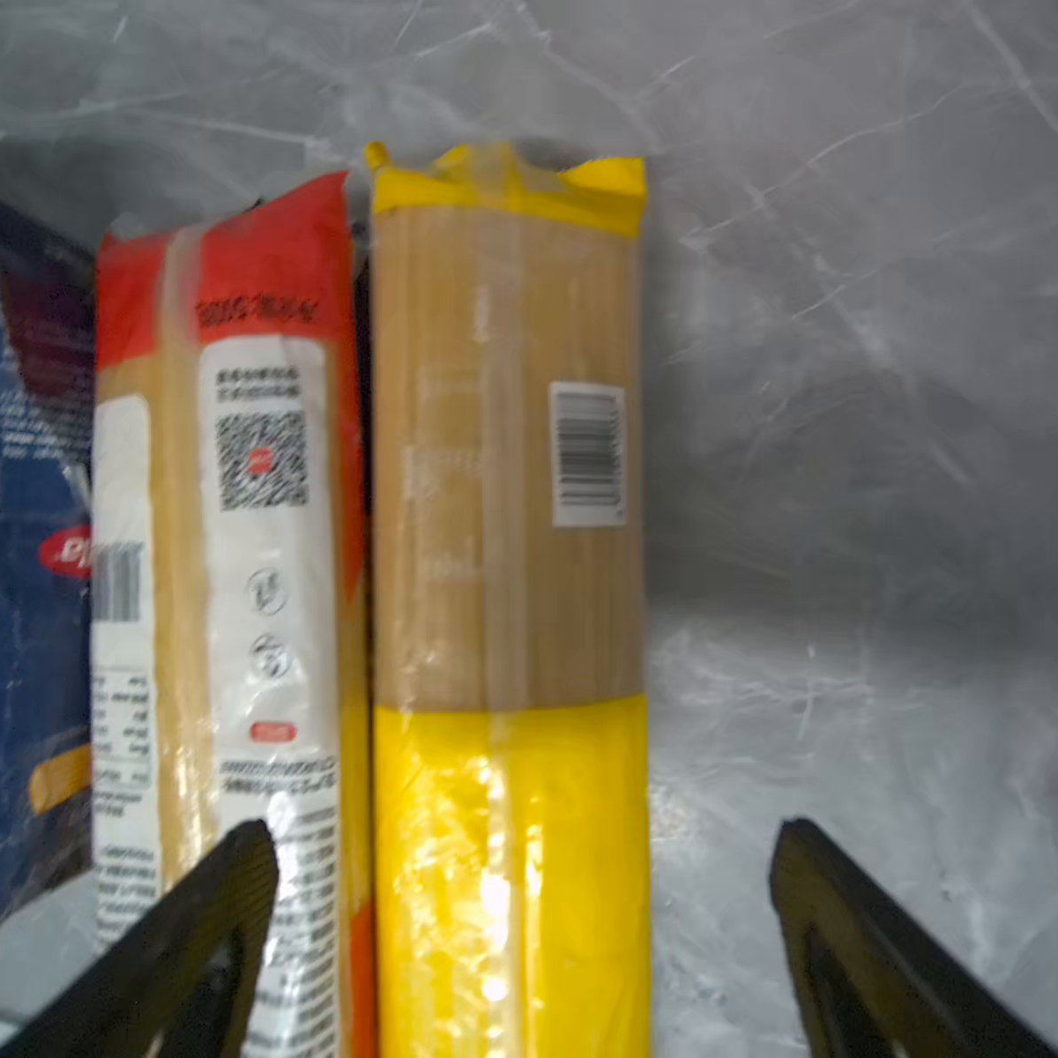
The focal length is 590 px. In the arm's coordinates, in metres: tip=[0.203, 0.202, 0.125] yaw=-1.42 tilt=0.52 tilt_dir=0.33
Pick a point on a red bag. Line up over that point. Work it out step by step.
Red bag: pixel (231, 548)
Spot straight below the gripper: (531, 728)
Gap right in the image ≈ -0.076 m
Gap up in the image ≈ 0.045 m
Image right, in the arm's axes = (cos(yaw), sin(yaw)) = (cos(-1.42), sin(-1.42)) = (0.150, -0.989)
Image up, in the arm's axes = (-sin(yaw), cos(yaw)) = (0.989, 0.150)
Move = gap right · image right + gap up · image up = -0.076 · (0.150, -0.989) + 0.045 · (0.989, 0.150) = (0.033, 0.082) m
Target = tip + move = (0.203, 0.202) + (0.033, 0.082) = (0.236, 0.284) m
Distance to move = √(0.033² + 0.082²) = 0.088 m
Already lined up (within 0.02 m)? 0.088 ≥ 0.02, so no
